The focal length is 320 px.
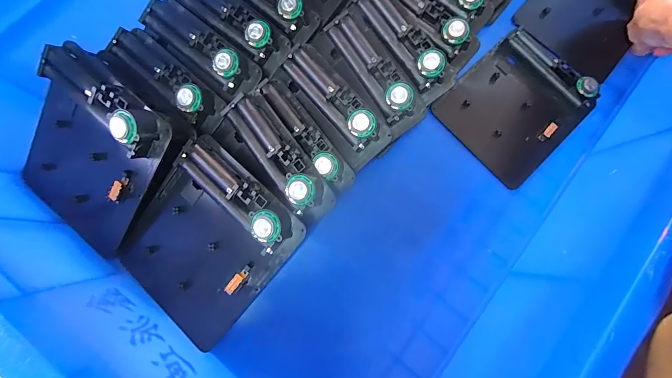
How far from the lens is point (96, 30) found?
0.783 feet

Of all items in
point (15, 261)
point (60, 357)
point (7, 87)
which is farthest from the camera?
point (7, 87)

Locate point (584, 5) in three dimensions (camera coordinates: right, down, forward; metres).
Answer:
(0.263, -0.195, 0.341)

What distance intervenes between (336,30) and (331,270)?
7.93 inches

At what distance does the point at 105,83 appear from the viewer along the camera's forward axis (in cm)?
21.5

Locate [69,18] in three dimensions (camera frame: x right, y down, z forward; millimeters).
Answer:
(-184, -118, 220)

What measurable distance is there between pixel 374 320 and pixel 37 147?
0.314 m

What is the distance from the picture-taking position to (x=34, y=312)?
0.544 ft

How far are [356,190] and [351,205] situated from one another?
14mm

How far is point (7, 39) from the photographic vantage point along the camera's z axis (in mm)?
201

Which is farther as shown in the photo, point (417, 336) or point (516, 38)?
point (516, 38)

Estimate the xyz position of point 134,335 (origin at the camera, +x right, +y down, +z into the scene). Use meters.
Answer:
(-0.127, 0.093, 0.204)

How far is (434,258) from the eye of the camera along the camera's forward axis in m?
0.285

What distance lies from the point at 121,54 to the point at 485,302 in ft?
1.179

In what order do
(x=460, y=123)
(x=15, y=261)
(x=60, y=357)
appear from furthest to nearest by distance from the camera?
(x=460, y=123)
(x=15, y=261)
(x=60, y=357)

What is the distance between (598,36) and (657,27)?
0.108 metres

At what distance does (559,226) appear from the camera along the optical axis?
10.09 inches

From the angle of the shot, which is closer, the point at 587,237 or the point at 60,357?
the point at 60,357

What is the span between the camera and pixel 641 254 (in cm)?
18.1

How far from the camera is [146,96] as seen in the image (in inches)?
9.57

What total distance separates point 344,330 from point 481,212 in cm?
16.0

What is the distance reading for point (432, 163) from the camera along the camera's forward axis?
11.85 inches

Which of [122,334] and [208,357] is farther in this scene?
[208,357]
